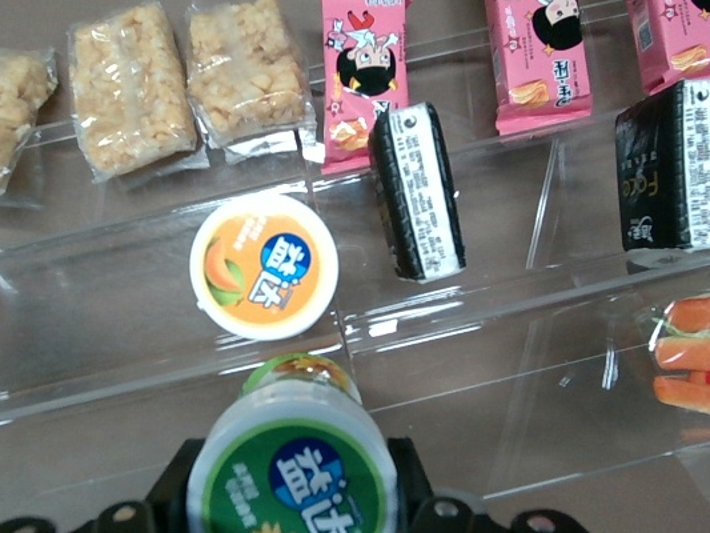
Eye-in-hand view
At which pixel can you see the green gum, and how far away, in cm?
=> (x=292, y=499), 12.0 cm
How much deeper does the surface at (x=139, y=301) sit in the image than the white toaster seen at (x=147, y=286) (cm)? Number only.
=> not in frame
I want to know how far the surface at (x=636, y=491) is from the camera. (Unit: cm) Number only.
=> 37.2
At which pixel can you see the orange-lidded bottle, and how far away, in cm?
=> (x=264, y=268), 18.6 cm
